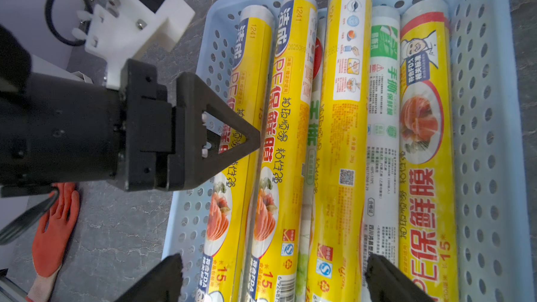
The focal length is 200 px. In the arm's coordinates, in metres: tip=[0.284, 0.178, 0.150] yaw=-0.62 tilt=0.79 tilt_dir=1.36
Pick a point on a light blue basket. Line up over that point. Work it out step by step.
Light blue basket: pixel (495, 266)
Where the gripper would land: (305, 246)
Gap right in the image ~ 0.112 m
Gap up in the image ~ -0.004 m
Image right, in the arm's axes = (cos(yaw), sin(yaw)) = (cos(-0.62), sin(-0.62)) = (0.814, -0.581)
Image up, in the arm's axes = (-sin(yaw), cos(yaw)) = (0.581, 0.814)
Move = gap right * image right + gap up * image up = 0.112 * (0.814, -0.581) + (-0.004) * (0.581, 0.814) = (0.089, -0.068) m
Goal = tip + move = (0.284, 0.178) + (0.089, -0.068) = (0.373, 0.110) m
Distance to move = sqrt(0.089**2 + (-0.068)**2) = 0.112 m
Lined up already (within 0.02 m)? 0.112 >= 0.02, so no
